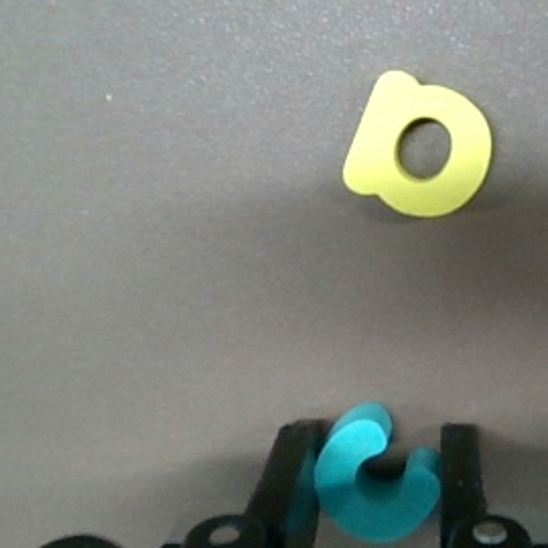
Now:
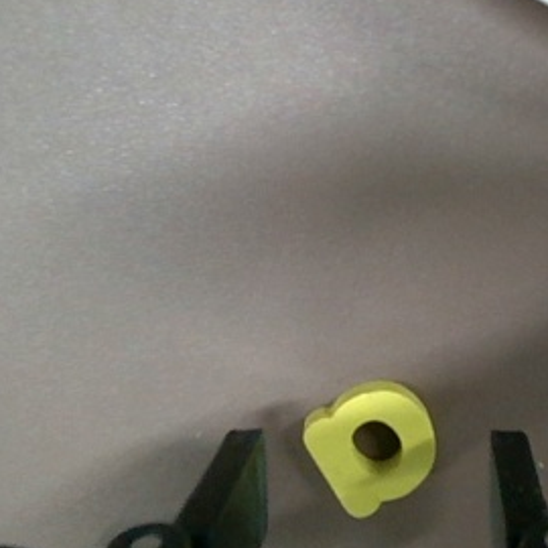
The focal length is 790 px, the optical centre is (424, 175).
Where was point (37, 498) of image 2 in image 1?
[134, 11]
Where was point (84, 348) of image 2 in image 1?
out of view
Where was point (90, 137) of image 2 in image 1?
out of view
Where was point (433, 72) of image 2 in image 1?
out of view
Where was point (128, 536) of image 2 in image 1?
on the gripper
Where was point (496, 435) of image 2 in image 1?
on the gripper
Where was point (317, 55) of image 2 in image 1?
out of view
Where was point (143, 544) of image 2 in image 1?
on the gripper
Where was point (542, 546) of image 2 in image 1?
on the gripper
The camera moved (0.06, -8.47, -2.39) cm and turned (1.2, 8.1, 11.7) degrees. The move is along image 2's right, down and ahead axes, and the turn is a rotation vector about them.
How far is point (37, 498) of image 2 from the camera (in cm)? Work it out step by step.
Match in image 1: (134, 11)
Lens distortion: small
With the camera's turn undone = (134, 11) rotated by (-1.2, -8.1, -11.7) degrees = (-27, 95)
Shift in y = 95 − 498 = -403 px
Pixels from centre = 95 − 175 = -80 px
Depth = (focal length × move down − pixels from centre × move ahead) / shift = (790 × (-8.47) − (-80) × (-2.39)) / (-403) = (-6691.3 − 191.2) / (-403) = -6882.5 / (-403) = 17.1 cm
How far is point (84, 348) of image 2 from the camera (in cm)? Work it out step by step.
Match in image 1: out of view, so can't triangulate
Depth ≈ 16.7 cm
